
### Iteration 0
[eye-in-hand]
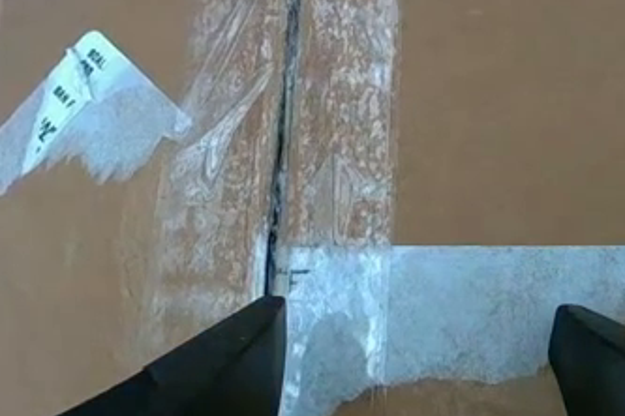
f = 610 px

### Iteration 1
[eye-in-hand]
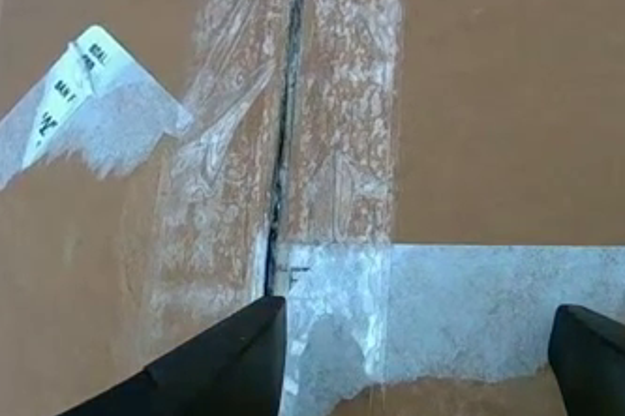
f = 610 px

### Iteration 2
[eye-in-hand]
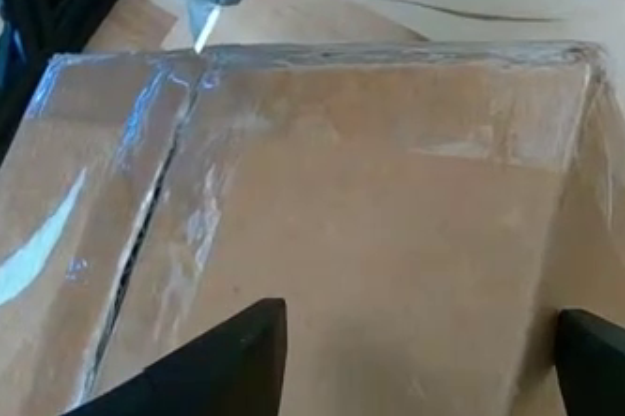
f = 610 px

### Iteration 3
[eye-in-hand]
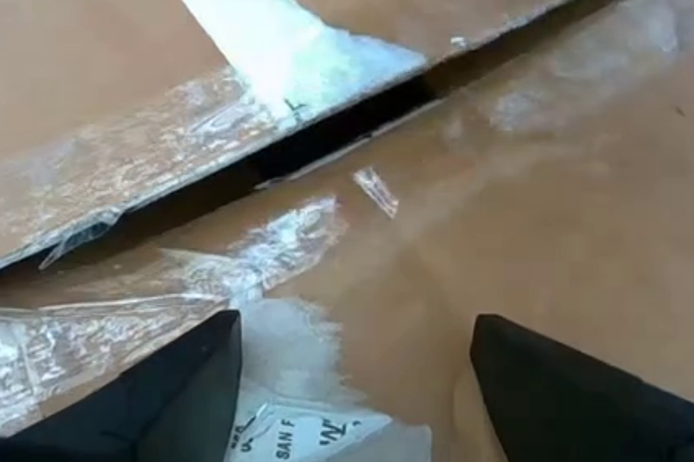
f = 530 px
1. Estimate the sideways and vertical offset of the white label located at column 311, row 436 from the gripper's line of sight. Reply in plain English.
Needs 8 mm to the left and 11 mm down to point at the white label located at column 311, row 436.
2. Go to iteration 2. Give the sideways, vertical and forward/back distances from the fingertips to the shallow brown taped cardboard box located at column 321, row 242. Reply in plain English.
20 mm to the left, 7 mm up and 27 mm forward, gripper frame.
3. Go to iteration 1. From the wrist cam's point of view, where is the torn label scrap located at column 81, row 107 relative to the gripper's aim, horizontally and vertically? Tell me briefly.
Roughly 75 mm to the left and 34 mm up.
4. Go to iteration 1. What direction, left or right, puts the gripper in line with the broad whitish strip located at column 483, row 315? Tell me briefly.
Right, that's it.
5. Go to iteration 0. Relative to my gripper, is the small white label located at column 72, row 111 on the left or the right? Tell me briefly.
Left, I think.
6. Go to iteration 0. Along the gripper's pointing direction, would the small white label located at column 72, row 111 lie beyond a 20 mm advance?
Yep.
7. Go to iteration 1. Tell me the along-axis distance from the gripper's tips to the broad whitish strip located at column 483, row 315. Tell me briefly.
Around 9 mm forward.
